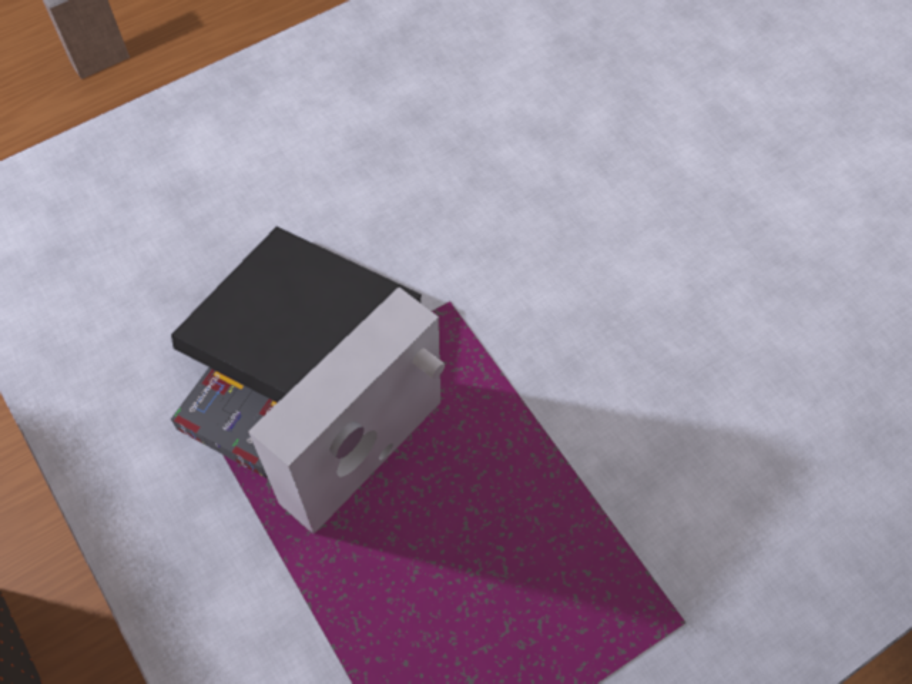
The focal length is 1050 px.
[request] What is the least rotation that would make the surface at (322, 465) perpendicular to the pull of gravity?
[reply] 90 deg.
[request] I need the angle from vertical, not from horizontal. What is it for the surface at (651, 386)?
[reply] 90 deg.
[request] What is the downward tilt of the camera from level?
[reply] 61 deg.
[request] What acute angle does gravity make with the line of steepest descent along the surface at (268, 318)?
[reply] 78 deg.
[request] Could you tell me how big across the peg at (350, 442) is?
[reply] 3.1 cm.
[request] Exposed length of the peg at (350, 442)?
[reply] 0.7 cm.
